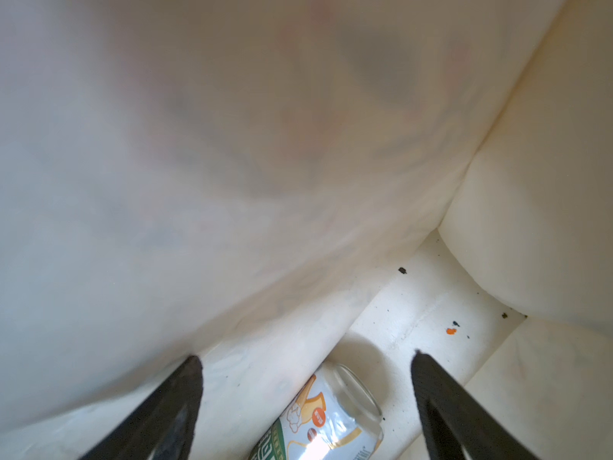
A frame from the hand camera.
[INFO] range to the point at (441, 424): 8.1 cm.
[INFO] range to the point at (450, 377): 8.1 cm.
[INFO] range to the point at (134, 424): 6.4 cm.
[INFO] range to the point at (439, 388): 7.8 cm.
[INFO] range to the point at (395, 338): 23.7 cm.
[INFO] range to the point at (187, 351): 9.1 cm.
